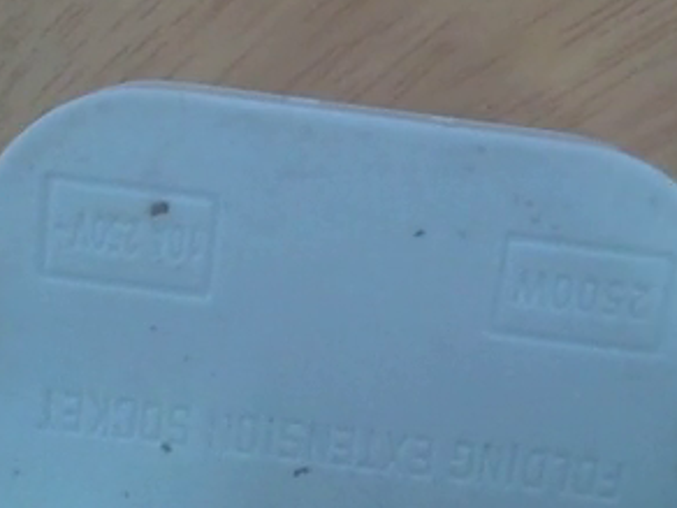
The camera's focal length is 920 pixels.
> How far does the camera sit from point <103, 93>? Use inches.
2.9 inches, roughly.
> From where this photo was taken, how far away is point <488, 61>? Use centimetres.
8.7 centimetres from the camera.
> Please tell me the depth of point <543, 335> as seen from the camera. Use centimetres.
Somewhere near 7.6 centimetres.
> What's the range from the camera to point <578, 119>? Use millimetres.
It's about 89 millimetres away.
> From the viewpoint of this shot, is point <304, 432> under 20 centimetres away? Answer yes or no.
yes
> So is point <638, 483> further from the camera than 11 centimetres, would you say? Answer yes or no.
no
